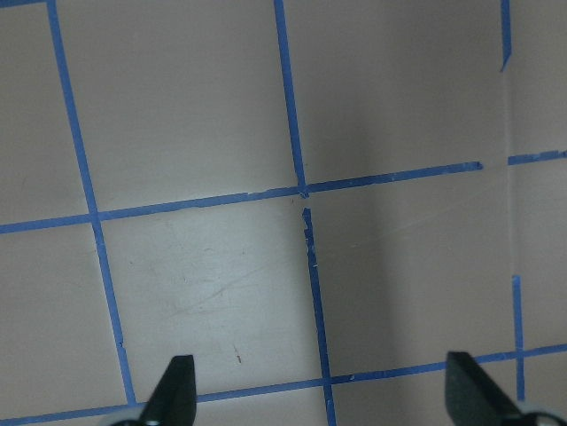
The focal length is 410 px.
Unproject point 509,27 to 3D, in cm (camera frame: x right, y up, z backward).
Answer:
(24.3, 20.2, -44.4)

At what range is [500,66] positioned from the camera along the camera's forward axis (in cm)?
45.0

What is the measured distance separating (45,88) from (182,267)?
0.804ft

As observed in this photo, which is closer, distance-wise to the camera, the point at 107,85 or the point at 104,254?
the point at 107,85

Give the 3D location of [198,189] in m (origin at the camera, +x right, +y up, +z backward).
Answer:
(-0.098, 0.029, -0.465)

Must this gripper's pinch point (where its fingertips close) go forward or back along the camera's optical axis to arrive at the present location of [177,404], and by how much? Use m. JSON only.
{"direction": "back", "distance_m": 0.036}

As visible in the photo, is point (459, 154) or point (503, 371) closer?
point (459, 154)

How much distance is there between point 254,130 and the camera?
1.496ft

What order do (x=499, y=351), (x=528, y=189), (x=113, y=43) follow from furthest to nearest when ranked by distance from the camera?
1. (x=499, y=351)
2. (x=528, y=189)
3. (x=113, y=43)

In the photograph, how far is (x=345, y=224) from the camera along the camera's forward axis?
47.5 cm

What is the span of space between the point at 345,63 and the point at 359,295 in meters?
0.264

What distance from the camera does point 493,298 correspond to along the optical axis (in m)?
0.493

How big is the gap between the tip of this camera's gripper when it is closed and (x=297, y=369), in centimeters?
36.6

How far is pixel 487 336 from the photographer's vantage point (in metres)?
0.500

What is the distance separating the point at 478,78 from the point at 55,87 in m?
0.462

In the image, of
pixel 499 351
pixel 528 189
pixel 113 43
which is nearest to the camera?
pixel 113 43

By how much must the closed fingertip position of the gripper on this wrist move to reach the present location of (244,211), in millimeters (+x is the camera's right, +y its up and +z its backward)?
(-59, 61, -310)

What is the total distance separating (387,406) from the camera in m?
0.512

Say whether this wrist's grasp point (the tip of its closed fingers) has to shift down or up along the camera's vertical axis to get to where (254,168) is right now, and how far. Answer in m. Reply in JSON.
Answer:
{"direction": "up", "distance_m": 0.110}

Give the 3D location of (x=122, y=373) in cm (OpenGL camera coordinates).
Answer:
(-19.8, -19.2, -49.7)

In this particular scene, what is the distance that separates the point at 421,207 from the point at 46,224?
1.405 ft

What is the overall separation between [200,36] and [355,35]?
166 mm

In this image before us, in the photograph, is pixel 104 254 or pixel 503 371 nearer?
pixel 104 254

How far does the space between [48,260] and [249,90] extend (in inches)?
11.85

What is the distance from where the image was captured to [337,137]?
0.459 metres

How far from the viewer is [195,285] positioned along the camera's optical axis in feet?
1.582

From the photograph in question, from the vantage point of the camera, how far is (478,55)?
1.468ft
